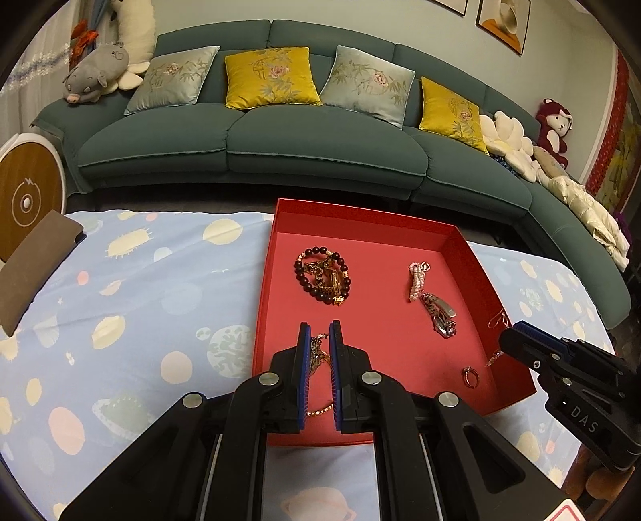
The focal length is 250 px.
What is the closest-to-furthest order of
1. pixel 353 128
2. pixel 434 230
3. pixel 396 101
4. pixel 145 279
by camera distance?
pixel 145 279, pixel 434 230, pixel 353 128, pixel 396 101

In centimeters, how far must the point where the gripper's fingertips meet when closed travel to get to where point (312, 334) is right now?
9.0

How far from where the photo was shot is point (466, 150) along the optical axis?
0.92 meters

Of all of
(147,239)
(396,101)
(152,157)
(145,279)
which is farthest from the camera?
(396,101)

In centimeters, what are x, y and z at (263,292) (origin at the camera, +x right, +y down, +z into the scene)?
(-4.5, 1.8, 18.6)

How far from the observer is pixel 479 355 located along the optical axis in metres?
0.22

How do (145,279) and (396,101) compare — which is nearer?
(145,279)

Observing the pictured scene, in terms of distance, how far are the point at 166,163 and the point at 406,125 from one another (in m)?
1.11

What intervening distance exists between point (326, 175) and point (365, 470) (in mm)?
797

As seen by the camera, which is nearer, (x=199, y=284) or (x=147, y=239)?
(x=199, y=284)

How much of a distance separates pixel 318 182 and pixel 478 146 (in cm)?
92.9

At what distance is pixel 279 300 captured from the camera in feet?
0.77

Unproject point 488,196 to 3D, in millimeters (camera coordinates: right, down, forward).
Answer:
(706, -310, 852)

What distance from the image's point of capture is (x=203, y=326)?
20.1cm

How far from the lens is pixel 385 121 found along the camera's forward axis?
3.251ft

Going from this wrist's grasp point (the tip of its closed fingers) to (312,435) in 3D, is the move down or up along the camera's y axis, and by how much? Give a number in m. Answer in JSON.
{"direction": "down", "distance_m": 0.087}

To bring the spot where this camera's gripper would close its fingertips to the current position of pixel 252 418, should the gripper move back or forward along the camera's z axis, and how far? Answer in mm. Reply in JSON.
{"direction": "back", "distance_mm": 70}

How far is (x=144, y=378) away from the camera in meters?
0.15

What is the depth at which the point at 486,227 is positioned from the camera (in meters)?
1.29

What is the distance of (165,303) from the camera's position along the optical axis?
205mm

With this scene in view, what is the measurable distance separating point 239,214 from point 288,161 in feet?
1.65

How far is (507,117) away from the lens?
3.449 ft

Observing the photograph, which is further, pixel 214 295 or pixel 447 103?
pixel 447 103

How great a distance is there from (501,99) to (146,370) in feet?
7.03

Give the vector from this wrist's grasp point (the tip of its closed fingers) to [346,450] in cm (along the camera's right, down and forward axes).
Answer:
(1.8, 10.0, 1.9)

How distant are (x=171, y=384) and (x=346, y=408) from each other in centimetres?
16.5

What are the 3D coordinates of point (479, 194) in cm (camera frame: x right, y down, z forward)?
(65.1, -30.8, 84.7)
